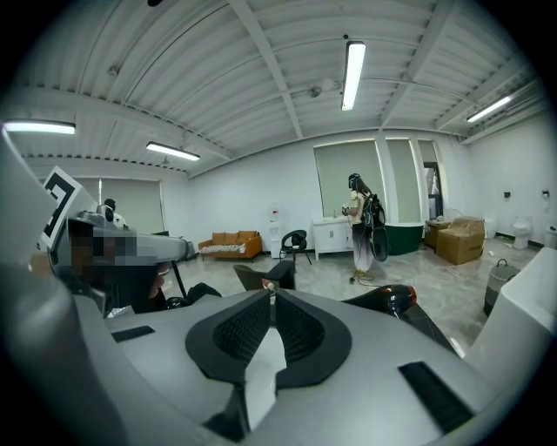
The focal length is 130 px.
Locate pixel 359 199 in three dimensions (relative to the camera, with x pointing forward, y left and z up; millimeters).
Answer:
(1576, -1096, 340)

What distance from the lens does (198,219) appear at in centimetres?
394.9

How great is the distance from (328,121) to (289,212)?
2190 millimetres

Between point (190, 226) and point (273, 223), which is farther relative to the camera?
point (190, 226)

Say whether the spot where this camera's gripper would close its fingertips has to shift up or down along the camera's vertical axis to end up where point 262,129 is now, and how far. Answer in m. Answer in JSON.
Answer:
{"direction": "up", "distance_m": 2.031}

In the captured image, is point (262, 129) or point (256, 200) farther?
point (256, 200)

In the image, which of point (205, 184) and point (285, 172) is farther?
point (205, 184)

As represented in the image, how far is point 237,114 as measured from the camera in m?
1.81

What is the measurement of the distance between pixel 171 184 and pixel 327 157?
4.42m

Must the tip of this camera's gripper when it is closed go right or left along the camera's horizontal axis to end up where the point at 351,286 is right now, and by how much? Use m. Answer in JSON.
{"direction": "right", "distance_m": 0.985}

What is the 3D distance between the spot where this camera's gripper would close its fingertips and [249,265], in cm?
284.8

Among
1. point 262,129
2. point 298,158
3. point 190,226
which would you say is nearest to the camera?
point 262,129

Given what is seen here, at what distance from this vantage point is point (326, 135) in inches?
105.08

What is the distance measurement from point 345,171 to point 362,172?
405mm

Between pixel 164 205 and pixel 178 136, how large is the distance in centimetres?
226.4

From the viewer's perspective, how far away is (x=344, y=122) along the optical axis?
7.342 ft

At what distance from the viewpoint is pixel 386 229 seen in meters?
1.95

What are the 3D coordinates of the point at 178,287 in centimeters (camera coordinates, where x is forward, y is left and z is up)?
(193.7, 176.7, -114.6)

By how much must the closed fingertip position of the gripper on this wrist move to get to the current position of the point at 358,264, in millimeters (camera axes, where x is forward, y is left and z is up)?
(1624, -1212, -535)

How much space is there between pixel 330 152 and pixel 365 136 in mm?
968

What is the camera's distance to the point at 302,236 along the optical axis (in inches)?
89.63

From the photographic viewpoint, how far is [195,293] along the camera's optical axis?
1.01 metres

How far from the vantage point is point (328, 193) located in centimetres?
286.6

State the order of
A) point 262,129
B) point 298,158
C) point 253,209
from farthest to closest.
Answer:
point 253,209 → point 298,158 → point 262,129

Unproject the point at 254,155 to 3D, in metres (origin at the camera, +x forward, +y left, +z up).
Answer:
(3.197, 0.574, 1.805)

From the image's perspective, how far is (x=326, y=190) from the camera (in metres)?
2.87

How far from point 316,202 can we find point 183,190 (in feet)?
13.18
